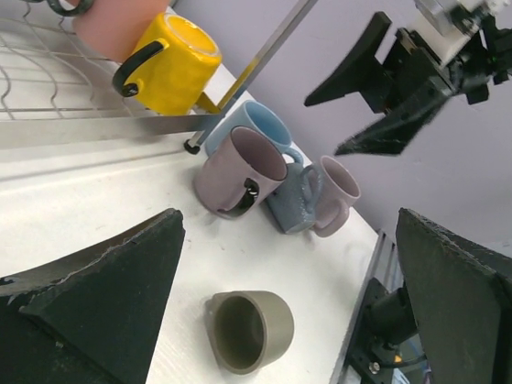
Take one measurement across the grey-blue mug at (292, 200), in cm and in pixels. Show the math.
Actual span ≈ 9.9 cm
Edges: (286, 232), (300, 164)
Span in pixels = √((300 − 286)² + (232 − 164)²) = 69 px
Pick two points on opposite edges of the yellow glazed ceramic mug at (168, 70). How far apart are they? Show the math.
Actual span ≈ 10.9 cm
Edges: (144, 104), (198, 28)
Span in pixels = √((198 − 144)² + (104 − 28)²) = 93 px
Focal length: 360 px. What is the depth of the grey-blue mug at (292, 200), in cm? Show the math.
Distance from the camera = focal length × actual span ÷ span in pixels = 360 × 9.9 ÷ 69 = 51.7 cm
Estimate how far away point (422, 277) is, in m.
0.118
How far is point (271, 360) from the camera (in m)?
0.302
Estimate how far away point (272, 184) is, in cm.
41.9
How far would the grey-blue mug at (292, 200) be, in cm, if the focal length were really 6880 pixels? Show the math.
Distance from the camera = focal length × actual span ÷ span in pixels = 6880 × 9.9 ÷ 69 = 987.1 cm
